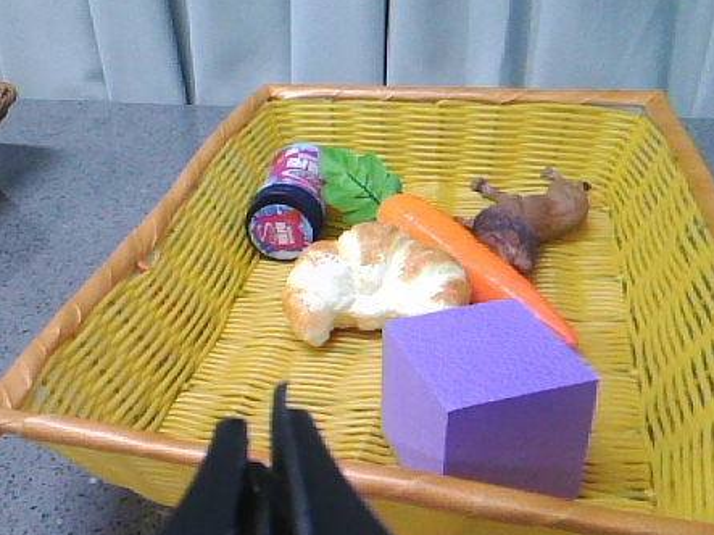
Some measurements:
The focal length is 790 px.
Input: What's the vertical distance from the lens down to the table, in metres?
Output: about 0.267 m
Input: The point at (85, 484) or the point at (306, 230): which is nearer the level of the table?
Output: the point at (85, 484)
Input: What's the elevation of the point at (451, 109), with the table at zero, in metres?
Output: about 0.066 m
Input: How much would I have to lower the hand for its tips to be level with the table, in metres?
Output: about 0.180 m
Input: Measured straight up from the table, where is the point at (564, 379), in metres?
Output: about 0.076 m
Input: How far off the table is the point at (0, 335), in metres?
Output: about 0.000 m
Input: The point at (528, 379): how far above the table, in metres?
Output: about 0.076 m
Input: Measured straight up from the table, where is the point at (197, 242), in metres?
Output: about 0.042 m
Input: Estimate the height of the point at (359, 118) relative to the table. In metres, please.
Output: about 0.059 m
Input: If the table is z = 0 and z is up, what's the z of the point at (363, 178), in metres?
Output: about 0.052 m
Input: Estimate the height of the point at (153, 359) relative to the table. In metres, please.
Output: about 0.030 m
